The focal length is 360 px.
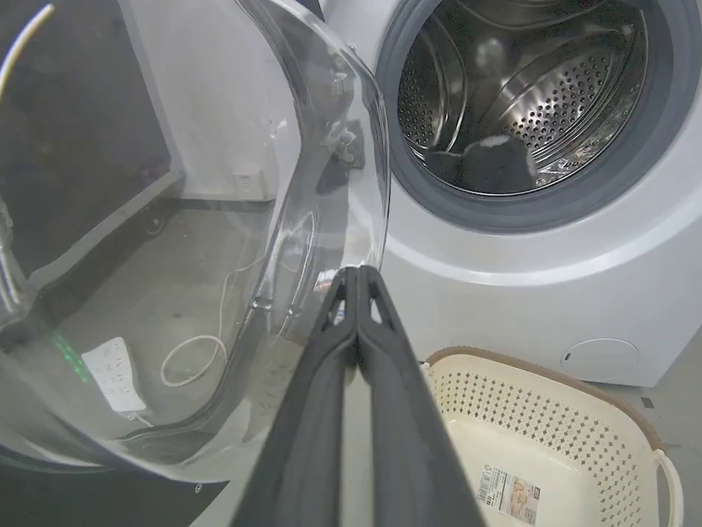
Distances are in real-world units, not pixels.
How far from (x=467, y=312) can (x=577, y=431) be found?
22.7 cm

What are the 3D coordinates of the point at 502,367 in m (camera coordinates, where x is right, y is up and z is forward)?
(0.225, -0.154, 0.526)

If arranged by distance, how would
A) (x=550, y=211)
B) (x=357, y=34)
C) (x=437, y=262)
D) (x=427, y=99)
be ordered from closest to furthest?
(x=357, y=34) → (x=550, y=211) → (x=437, y=262) → (x=427, y=99)

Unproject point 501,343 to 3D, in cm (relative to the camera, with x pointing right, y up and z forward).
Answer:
(25.2, -13.5, 59.6)

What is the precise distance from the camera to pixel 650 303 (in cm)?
48.1

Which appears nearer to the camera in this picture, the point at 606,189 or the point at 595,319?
the point at 606,189

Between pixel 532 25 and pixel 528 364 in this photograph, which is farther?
pixel 532 25

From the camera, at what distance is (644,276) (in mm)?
457

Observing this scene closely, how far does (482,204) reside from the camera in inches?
19.38

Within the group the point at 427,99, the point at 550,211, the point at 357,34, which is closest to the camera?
the point at 357,34

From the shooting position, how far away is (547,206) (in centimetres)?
45.9

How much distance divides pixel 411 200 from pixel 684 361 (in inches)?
25.25

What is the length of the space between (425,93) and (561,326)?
511mm

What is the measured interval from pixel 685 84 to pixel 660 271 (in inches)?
9.26

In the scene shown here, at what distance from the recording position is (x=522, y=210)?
18.68 inches

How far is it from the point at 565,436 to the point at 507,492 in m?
0.12

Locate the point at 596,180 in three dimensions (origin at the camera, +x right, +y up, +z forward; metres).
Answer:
(0.308, 0.104, 0.430)

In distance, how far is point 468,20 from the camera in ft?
2.12

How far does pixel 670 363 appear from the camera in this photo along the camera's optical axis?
0.54 m

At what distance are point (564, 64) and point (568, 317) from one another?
449 mm

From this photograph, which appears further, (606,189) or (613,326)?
(613,326)

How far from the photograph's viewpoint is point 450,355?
21.07 inches

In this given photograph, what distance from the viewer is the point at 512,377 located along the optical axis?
526 millimetres
